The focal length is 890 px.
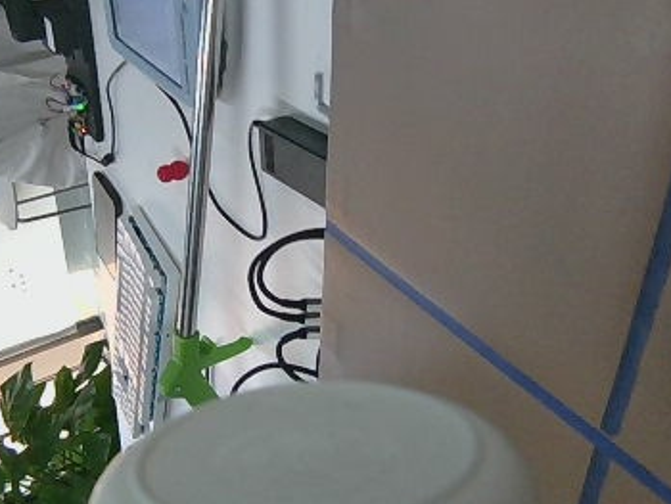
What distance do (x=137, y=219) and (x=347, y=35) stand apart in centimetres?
64.8

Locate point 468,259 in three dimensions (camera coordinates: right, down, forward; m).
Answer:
(0.074, 0.004, 0.506)

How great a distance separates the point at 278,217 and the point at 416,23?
0.372 metres

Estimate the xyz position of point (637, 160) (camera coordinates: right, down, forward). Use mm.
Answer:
(128, -39, 394)

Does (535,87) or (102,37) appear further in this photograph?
(102,37)

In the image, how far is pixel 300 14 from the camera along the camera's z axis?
0.701m

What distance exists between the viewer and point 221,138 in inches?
34.52

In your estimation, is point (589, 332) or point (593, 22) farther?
point (589, 332)

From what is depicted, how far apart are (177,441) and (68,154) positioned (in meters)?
1.447

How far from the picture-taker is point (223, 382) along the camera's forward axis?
3.486 ft

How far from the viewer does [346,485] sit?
10.7 centimetres

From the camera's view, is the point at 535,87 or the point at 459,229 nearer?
the point at 535,87

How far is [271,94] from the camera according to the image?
0.774 metres

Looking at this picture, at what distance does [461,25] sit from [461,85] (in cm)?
3.1

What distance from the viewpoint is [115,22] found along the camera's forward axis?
36.86 inches

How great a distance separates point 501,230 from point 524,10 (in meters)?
0.117

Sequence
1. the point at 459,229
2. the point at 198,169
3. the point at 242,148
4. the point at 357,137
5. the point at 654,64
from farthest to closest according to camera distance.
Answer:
the point at 242,148 → the point at 198,169 → the point at 357,137 → the point at 459,229 → the point at 654,64

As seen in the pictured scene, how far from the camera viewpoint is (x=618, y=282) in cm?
42.5

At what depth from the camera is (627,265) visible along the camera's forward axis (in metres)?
0.416

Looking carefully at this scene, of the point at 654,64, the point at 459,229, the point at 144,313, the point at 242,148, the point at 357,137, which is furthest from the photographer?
the point at 144,313

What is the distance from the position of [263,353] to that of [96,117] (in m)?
0.414

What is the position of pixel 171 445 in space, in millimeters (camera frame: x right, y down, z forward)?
(-22, 26, 118)

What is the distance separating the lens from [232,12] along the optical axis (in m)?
0.782
